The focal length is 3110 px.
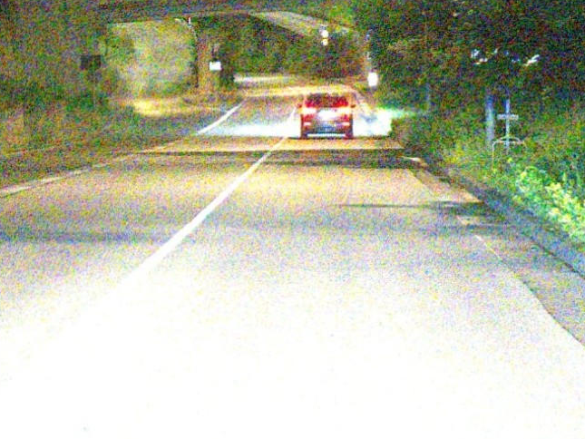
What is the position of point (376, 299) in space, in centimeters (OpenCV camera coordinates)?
(63, 60, 2327)

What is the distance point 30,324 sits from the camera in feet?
67.2

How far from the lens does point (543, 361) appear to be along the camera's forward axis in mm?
18030

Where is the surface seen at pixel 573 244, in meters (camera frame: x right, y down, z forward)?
(2.76, 0.25, 30.44)

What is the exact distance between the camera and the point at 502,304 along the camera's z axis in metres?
22.9

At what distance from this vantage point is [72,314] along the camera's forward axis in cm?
2140

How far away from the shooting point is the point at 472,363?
701 inches

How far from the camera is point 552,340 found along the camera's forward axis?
19.5 metres

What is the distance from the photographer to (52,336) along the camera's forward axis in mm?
19560

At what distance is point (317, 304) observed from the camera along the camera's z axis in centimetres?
2270

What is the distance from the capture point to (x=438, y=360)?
59.3 feet
